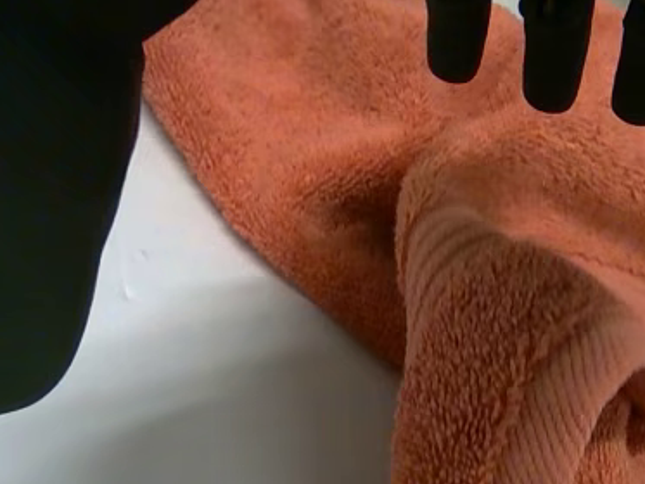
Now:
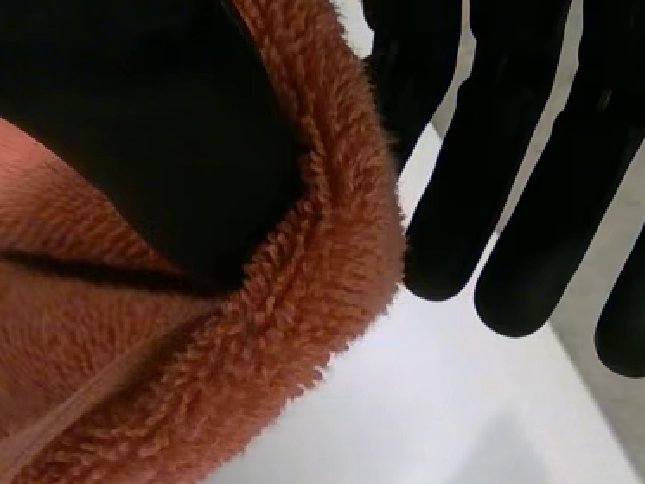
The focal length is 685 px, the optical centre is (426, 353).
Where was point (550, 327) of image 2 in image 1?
out of view
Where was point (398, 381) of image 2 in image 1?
out of view
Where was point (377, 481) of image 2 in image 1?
out of view
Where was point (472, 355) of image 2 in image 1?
out of view
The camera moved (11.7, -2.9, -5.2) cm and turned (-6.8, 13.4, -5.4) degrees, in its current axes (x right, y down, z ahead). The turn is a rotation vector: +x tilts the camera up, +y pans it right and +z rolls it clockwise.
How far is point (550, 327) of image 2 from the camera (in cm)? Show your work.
Same point in image 1: out of view, so can't triangulate
Depth by eye ~ 73.0 cm
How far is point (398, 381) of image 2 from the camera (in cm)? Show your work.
Same point in image 1: out of view, so can't triangulate
Depth by eye ~ 47.1 cm
